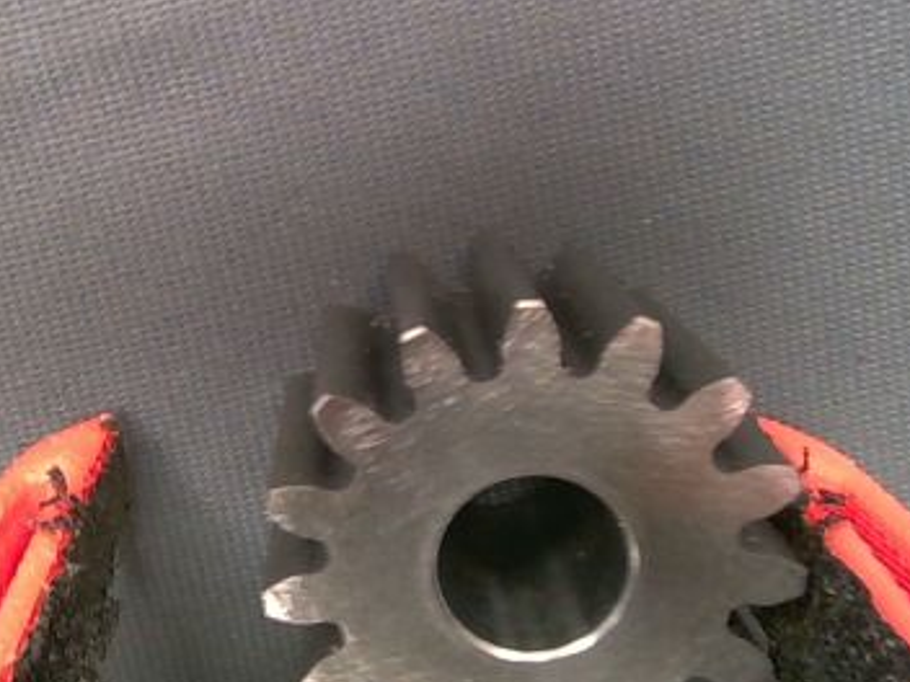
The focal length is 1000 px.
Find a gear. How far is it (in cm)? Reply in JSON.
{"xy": [544, 546], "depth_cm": 8.8}
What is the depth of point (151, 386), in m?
0.10
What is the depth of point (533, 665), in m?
0.08
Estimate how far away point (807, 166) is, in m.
0.10
